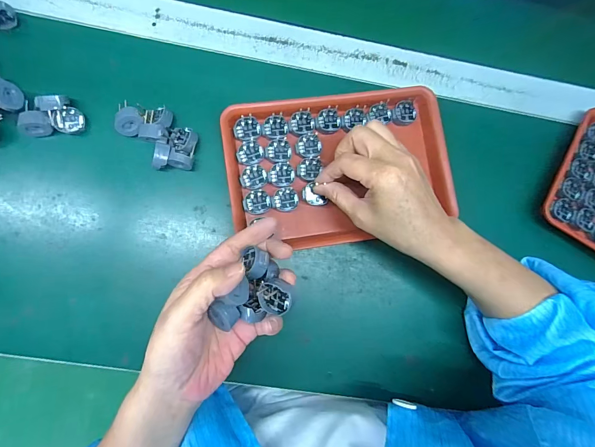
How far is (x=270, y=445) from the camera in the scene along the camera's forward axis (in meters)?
0.304

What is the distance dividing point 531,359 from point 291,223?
243 mm

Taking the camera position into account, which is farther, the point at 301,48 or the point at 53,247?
the point at 301,48

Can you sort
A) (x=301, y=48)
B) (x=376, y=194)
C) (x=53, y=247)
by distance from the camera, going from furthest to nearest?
(x=301, y=48), (x=53, y=247), (x=376, y=194)

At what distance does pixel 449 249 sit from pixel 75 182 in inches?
14.37

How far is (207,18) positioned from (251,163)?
179 mm

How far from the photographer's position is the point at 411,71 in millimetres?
398

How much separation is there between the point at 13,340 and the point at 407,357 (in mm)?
396

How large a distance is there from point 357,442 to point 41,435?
1262mm

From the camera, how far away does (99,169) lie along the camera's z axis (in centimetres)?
33.2

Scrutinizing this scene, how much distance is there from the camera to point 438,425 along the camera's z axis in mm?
303

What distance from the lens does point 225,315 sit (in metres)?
0.255

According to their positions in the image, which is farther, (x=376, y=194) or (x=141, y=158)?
(x=141, y=158)

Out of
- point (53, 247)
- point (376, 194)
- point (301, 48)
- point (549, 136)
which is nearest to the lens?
point (376, 194)

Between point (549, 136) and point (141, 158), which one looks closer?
point (141, 158)

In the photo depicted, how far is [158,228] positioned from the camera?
1.103 feet

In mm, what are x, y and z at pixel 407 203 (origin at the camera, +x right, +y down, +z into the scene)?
(89, -18, 282)

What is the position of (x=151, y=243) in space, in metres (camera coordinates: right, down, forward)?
(-0.152, 0.021, 0.334)

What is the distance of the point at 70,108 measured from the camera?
1.030 ft

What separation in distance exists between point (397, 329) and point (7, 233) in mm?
416

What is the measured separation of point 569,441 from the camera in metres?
0.240

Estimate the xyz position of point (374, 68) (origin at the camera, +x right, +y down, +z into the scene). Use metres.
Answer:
(0.089, -0.182, 0.389)

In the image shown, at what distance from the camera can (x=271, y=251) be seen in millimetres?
277
